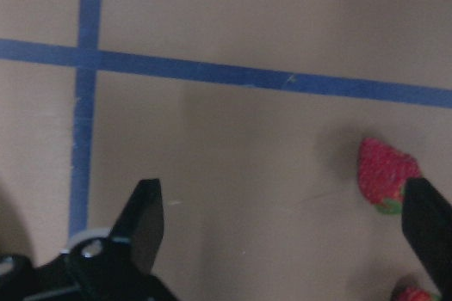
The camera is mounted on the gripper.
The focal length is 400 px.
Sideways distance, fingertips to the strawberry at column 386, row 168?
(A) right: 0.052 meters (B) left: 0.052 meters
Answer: A
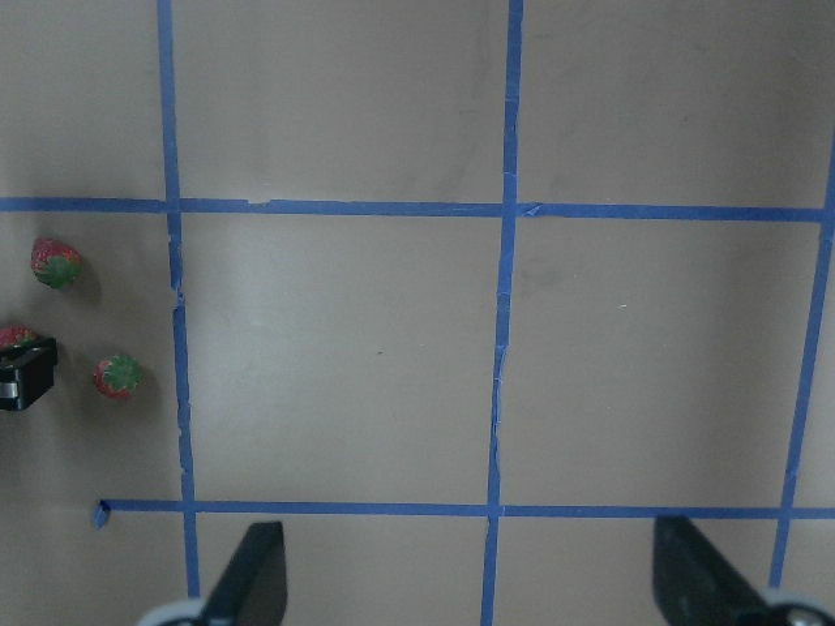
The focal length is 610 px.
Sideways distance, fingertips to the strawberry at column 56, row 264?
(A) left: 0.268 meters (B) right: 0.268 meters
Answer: A
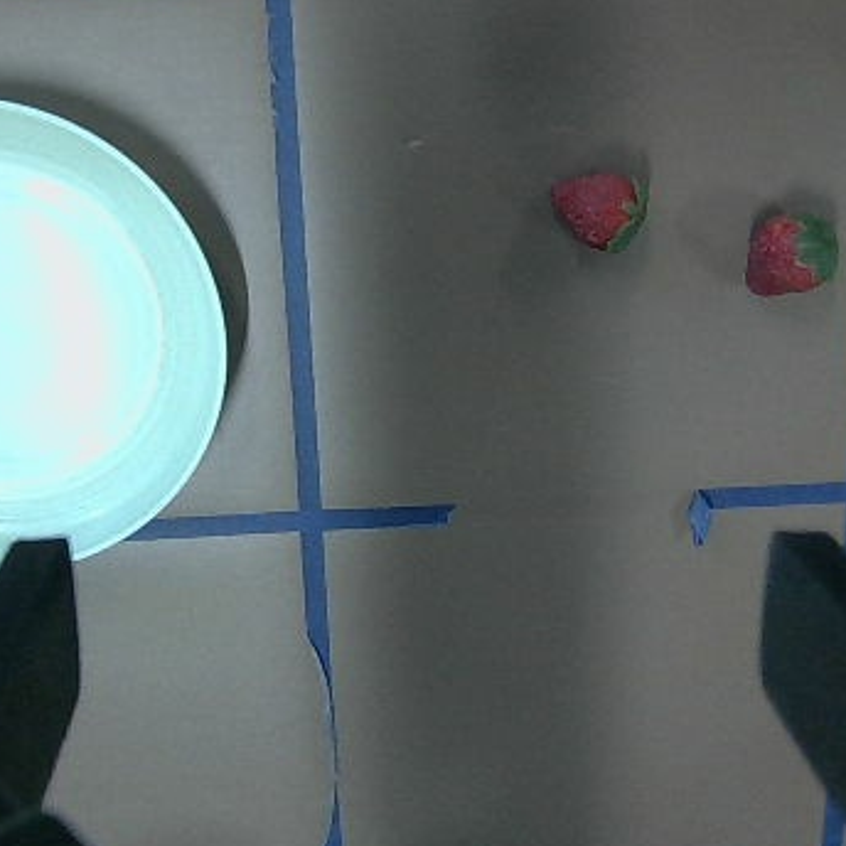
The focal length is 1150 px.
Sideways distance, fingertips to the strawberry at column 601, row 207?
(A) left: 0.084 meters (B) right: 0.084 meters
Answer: B
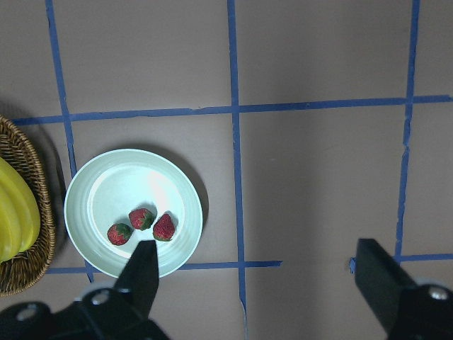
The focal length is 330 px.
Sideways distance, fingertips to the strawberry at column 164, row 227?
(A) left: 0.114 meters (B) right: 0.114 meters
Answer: A
